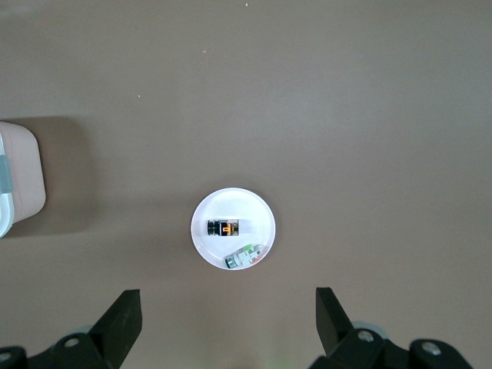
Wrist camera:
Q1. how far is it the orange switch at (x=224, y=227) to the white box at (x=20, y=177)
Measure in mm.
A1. About 405 mm apart.

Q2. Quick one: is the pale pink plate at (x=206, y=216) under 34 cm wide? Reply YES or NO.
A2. YES

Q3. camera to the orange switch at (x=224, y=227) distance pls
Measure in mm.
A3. 643 mm from the camera.

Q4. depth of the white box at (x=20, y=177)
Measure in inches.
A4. The depth is 22.1 in.

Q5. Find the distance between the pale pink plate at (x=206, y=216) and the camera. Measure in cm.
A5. About 66.1 cm from the camera.

